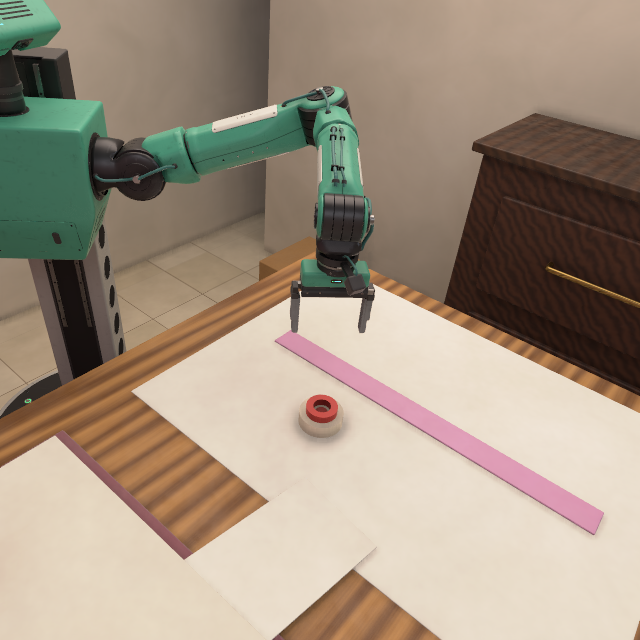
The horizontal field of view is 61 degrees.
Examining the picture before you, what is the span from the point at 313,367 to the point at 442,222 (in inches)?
51.78

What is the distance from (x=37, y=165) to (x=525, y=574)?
1139 millimetres

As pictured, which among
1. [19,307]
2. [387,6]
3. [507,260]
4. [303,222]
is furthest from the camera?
[303,222]

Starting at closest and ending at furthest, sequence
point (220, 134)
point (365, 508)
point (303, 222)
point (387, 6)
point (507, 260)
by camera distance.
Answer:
point (365, 508), point (220, 134), point (507, 260), point (387, 6), point (303, 222)

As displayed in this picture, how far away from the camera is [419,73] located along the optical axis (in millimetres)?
2110

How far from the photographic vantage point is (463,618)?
0.818 metres

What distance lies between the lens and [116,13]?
225.1 centimetres

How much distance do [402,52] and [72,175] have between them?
1524 mm

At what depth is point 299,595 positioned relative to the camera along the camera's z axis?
819 millimetres

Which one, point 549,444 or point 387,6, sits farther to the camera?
point 387,6

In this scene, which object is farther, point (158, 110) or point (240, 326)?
point (158, 110)

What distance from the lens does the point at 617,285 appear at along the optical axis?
1.510 meters

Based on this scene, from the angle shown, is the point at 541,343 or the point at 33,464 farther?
the point at 541,343

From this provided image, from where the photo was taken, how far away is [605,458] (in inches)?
43.18

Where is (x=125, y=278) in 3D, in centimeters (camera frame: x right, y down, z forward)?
(-99.6, -21.2, 279.1)

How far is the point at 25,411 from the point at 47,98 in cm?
65.4

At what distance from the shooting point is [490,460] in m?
1.061

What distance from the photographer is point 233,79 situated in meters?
2.879

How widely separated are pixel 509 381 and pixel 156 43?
2167 millimetres

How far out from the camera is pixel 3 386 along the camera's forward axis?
6.965 ft

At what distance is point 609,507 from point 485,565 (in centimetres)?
29.0

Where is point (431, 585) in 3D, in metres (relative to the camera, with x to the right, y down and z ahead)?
(0.175, 0.416, 0.855)

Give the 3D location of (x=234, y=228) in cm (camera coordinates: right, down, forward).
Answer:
(-52.1, -55.8, 332.3)
